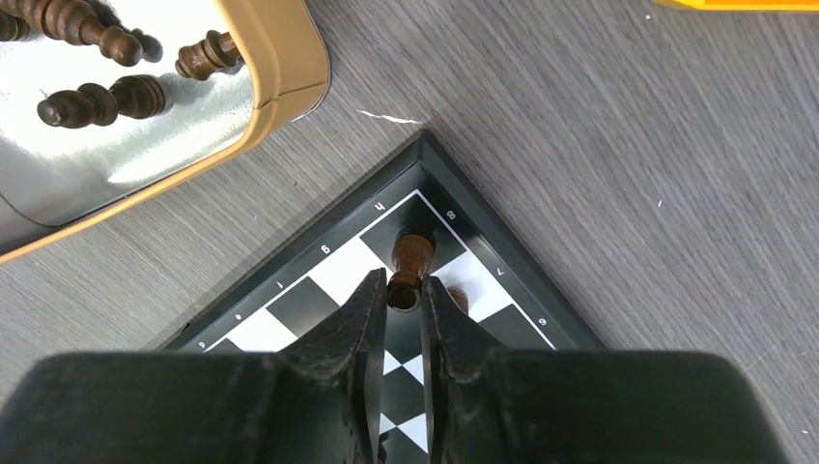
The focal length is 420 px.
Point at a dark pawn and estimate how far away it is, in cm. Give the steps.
Position in the image: (83, 106)
Edge pixels: (39, 114), (162, 92)
Span in pixels = sqrt((162 - 39)^2 + (114 - 92)^2) = 125 px
Physical span ≈ 4.3 cm
Distance from the camera = focal length * physical span / span in pixels = 420 * 4.3 / 125 = 14.4 cm
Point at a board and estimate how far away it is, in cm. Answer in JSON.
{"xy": [419, 195], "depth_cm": 16.1}
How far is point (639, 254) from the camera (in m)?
0.177
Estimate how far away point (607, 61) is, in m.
0.145
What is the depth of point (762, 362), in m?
0.194
